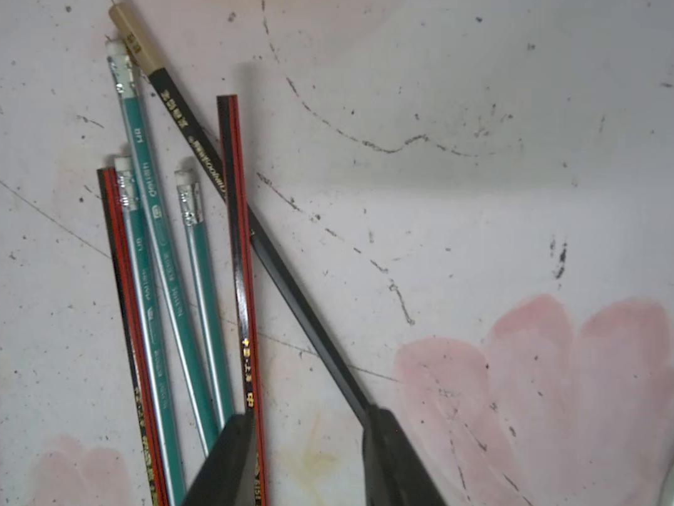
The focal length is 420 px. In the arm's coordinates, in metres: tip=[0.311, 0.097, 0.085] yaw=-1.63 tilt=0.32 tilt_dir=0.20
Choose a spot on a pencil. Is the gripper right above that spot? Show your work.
Pencil: pixel (229, 108)
Going straight down, the gripper lands at: (323, 303)
Gap right in the image ≈ -0.031 m
Gap up in the image ≈ 0.070 m
Image right, in the arm's axes = (cos(yaw), sin(yaw)) = (cos(-1.63), sin(-1.63)) = (-0.059, -0.998)
Image up, in the arm's axes = (-sin(yaw), cos(yaw)) = (0.998, -0.059)
Move = gap right * image right + gap up * image up = -0.031 * (-0.059, -0.998) + 0.070 * (0.998, -0.059) = (0.072, 0.027) m
Target = tip + move = (0.311, 0.097) + (0.072, 0.027) = (0.383, 0.124) m
Length of the move = sqrt(0.072^2 + 0.027^2) = 0.077 m
Lined up (within 0.02 m)? 0.077 >= 0.02, so no
